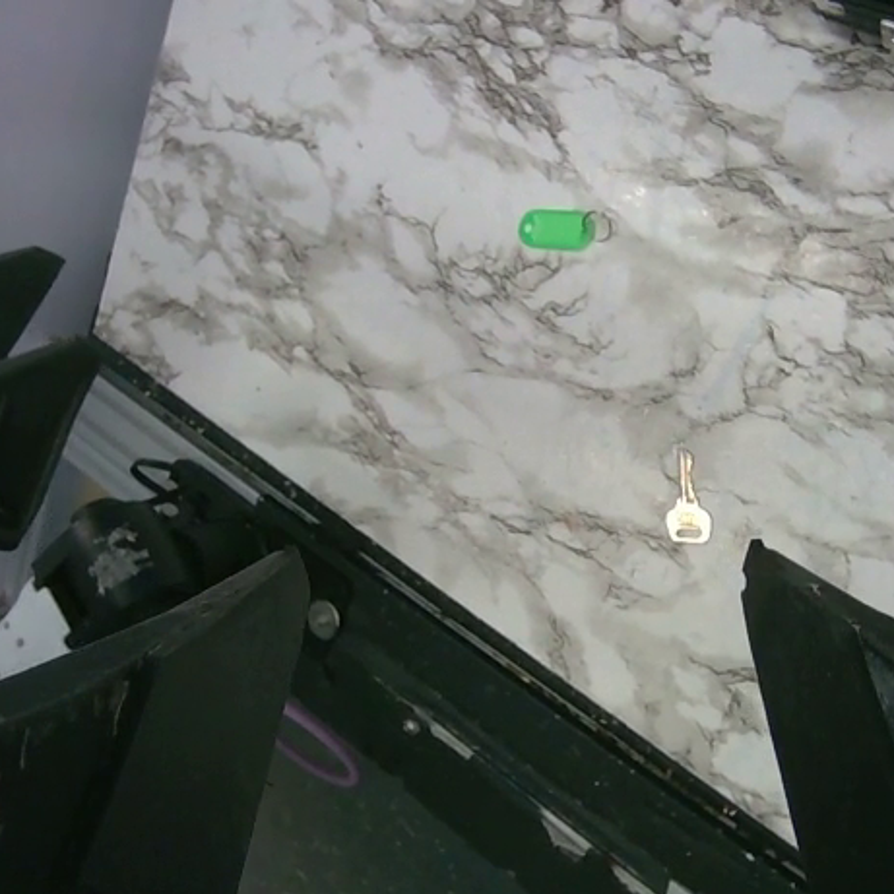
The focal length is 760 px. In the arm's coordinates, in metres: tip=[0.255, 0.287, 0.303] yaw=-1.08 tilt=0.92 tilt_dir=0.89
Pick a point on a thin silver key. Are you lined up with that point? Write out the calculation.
Thin silver key: pixel (689, 524)
Where the gripper would land if lowered vertically: (788, 479)
Offset right in the picture ≈ -0.055 m
Offset up in the picture ≈ -0.027 m
Picture right, in the arm's axes = (cos(yaw), sin(yaw)) = (cos(-1.08), sin(-1.08)) = (0.471, -0.882)
Picture up, in the arm's axes = (-sin(yaw), cos(yaw)) = (0.882, 0.471)
Move = offset right * picture right + offset up * picture up = -0.055 * (0.471, -0.882) + (-0.027) * (0.882, 0.471) = (-0.050, 0.036) m
Goal = tip + move = (0.255, 0.287) + (-0.050, 0.036) = (0.205, 0.323) m
Length of the move = sqrt((-0.050)^2 + 0.036^2) = 0.062 m
Lined up (within 0.02 m)? 0.062 >= 0.02, so no
